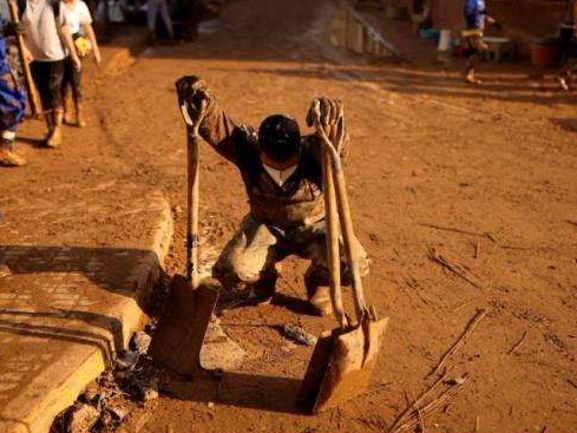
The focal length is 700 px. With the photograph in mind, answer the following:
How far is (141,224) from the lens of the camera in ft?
16.4

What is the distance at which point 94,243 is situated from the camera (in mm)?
4620

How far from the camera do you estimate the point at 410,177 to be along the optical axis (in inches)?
266

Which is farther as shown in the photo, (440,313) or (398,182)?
(398,182)

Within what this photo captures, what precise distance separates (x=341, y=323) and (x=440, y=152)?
4820mm

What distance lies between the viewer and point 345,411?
3277 mm

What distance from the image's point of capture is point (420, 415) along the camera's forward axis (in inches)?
128

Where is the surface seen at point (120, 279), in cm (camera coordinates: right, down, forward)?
(-99, 37, 413)

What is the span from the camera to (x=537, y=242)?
522 centimetres

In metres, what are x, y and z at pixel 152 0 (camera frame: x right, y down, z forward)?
(-2.90, -4.61, 14.90)

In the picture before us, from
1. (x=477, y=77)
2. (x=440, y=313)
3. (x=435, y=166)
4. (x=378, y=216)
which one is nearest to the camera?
(x=440, y=313)

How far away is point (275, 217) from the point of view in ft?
13.2

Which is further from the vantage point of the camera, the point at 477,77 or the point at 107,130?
the point at 477,77

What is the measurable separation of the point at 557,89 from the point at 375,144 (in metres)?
4.73

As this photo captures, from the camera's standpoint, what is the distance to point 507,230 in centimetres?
545

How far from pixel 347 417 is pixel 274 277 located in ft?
4.07

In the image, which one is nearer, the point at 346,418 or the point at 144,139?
the point at 346,418

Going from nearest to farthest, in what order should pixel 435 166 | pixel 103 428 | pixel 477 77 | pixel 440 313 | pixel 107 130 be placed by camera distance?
1. pixel 103 428
2. pixel 440 313
3. pixel 435 166
4. pixel 107 130
5. pixel 477 77

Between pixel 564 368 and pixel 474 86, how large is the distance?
330 inches

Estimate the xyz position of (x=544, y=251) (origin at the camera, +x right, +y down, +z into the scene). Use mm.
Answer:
(1815, 251, 5070)

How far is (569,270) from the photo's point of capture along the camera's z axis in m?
4.79

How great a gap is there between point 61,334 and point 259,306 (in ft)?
4.14

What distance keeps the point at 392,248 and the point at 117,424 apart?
2583mm
